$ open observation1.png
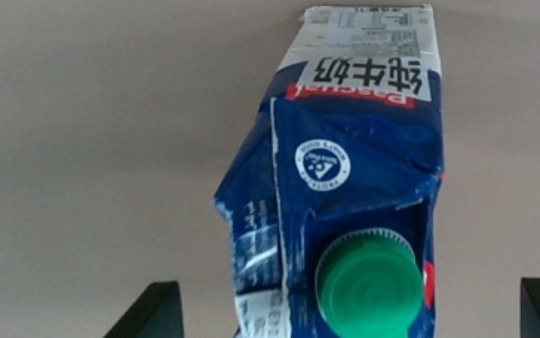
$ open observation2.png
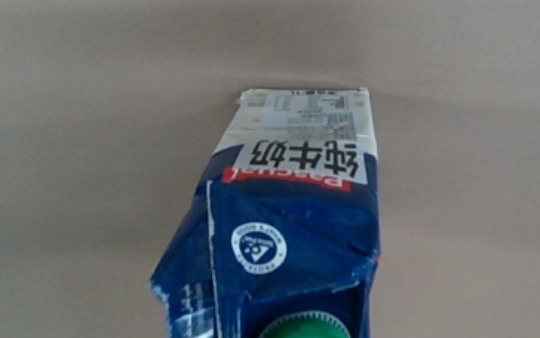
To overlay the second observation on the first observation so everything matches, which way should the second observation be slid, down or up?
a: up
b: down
a: up

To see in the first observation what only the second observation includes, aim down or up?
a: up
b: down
a: up

